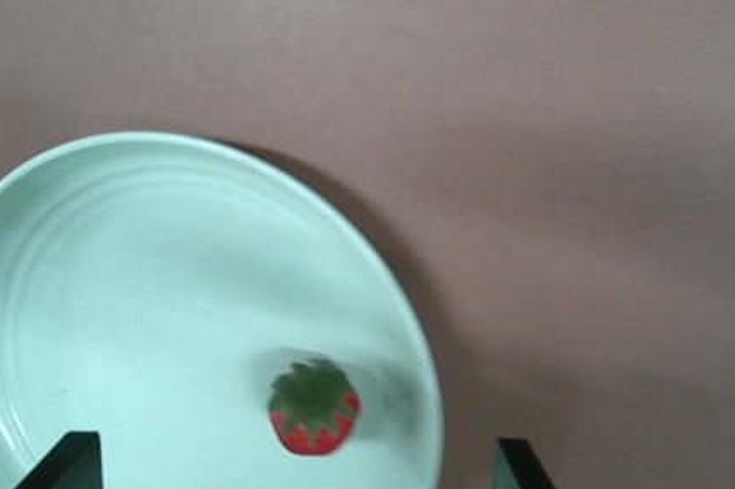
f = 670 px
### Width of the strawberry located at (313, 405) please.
approx. 3.0 centimetres

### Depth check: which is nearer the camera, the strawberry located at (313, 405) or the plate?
the strawberry

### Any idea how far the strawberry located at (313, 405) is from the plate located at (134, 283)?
approx. 8.7 centimetres

